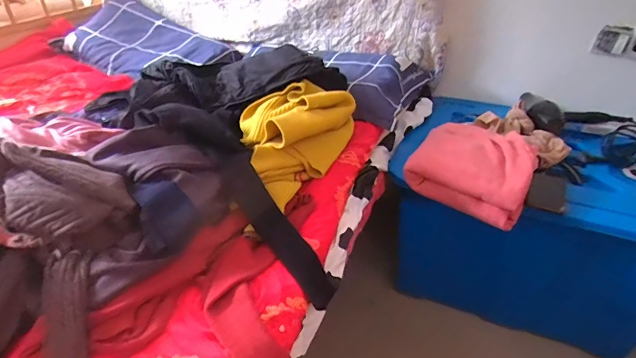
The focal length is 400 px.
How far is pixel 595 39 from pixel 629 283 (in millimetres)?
630

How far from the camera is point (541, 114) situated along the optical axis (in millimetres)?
1174

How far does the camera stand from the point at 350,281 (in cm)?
122.4

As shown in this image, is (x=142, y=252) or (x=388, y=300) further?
(x=388, y=300)

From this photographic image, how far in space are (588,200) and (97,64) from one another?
1.553 meters

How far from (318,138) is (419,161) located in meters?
0.238

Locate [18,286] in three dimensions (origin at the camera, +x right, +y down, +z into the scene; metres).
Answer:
(-0.457, 0.163, 0.607)

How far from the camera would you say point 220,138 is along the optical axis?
0.806m

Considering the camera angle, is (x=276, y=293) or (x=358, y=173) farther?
(x=358, y=173)

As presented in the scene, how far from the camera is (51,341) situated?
0.531 m

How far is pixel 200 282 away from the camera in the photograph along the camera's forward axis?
653 millimetres

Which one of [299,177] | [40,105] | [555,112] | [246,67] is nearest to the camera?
[299,177]

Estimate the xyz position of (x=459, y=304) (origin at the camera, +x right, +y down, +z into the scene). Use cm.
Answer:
(42.4, 37.5, 118.9)

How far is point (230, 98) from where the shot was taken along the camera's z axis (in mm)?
975

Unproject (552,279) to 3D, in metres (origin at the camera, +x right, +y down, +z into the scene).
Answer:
(0.593, 0.254, 1.006)

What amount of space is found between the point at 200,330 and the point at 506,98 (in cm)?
171.5

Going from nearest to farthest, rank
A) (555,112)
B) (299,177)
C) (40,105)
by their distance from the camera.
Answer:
(299,177)
(555,112)
(40,105)

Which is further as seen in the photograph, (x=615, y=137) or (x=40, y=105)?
(x=40, y=105)

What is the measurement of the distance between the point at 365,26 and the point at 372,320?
0.923 metres

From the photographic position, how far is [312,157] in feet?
2.829

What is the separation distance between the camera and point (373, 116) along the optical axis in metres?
1.048

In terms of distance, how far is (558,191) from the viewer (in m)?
0.888

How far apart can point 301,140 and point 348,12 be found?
64.3 cm
